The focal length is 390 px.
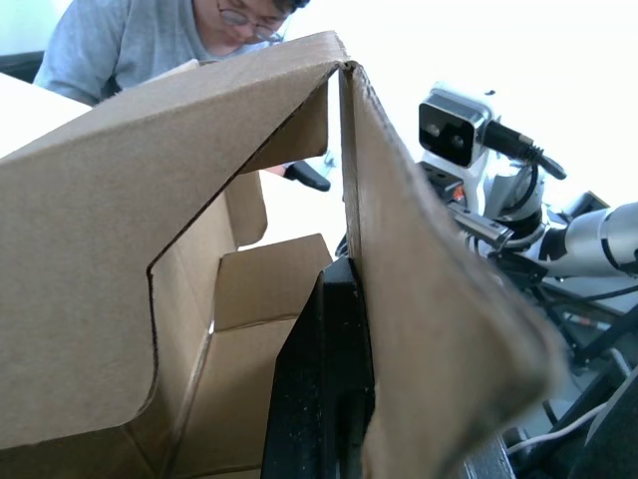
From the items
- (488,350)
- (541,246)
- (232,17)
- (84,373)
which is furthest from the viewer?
(232,17)

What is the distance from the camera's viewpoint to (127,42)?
2.304 ft

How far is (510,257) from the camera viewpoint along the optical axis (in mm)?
372

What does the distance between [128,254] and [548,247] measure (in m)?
0.388

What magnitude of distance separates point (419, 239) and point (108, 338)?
43mm

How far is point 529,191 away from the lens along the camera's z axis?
0.314 m

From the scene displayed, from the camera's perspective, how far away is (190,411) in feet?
0.310

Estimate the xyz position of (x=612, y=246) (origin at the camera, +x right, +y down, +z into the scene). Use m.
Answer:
(0.240, 0.007, 0.317)

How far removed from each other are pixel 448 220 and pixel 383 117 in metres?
0.018

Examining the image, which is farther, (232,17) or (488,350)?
(232,17)

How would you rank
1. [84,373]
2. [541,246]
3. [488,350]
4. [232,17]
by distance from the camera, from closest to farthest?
[488,350] < [84,373] < [541,246] < [232,17]

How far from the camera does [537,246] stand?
14.38 inches

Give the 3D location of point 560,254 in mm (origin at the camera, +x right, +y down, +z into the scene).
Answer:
(219, 15, 352)

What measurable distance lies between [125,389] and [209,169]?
0.107 ft

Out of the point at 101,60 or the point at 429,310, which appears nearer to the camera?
the point at 429,310

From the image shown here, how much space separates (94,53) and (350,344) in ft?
2.795

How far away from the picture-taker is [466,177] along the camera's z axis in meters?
0.278

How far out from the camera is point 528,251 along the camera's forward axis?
14.49 inches

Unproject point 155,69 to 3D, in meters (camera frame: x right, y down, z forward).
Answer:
(-0.311, -0.320, 0.735)

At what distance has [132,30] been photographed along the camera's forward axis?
0.705 metres

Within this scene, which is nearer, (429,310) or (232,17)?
(429,310)

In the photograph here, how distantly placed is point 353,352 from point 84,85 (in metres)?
0.860

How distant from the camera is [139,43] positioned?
0.709 meters
